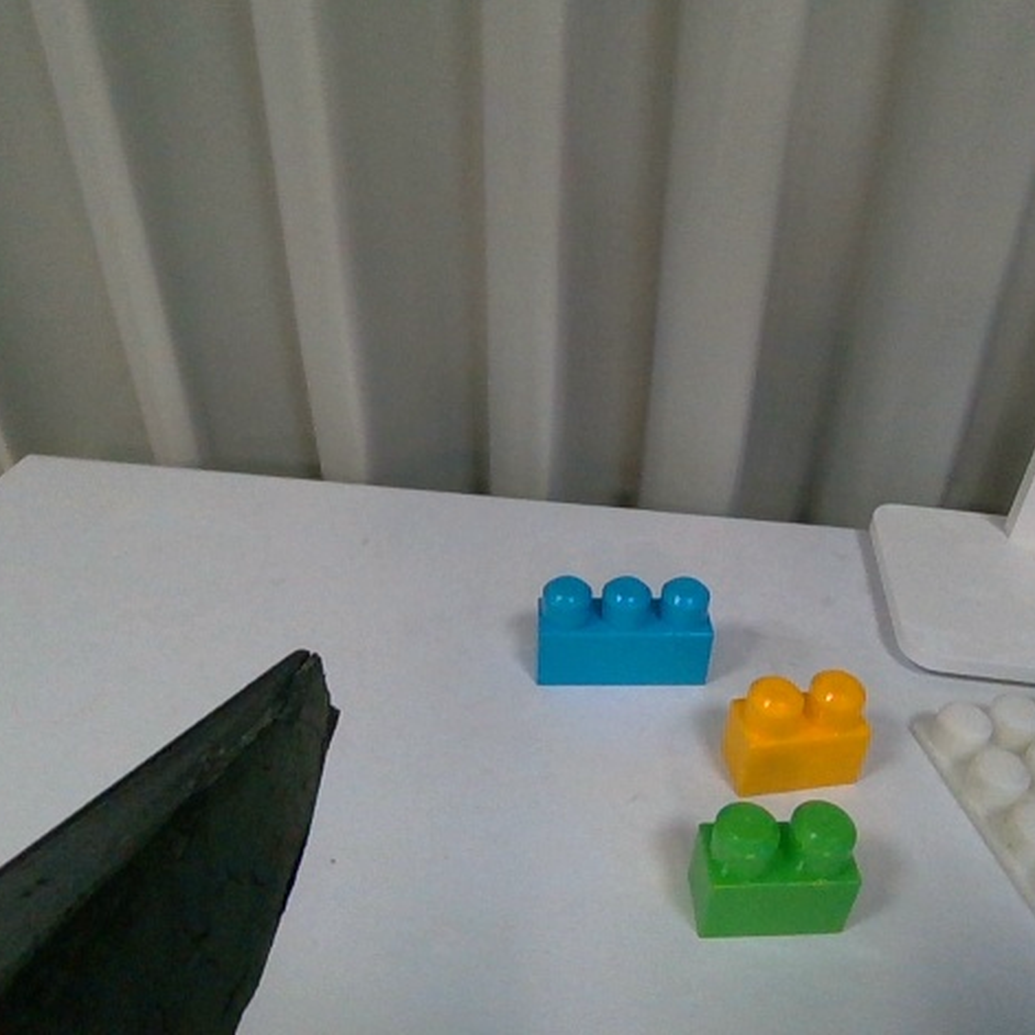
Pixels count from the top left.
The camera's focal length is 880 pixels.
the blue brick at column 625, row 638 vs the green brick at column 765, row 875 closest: The green brick.
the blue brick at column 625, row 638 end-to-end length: 9.5 cm.
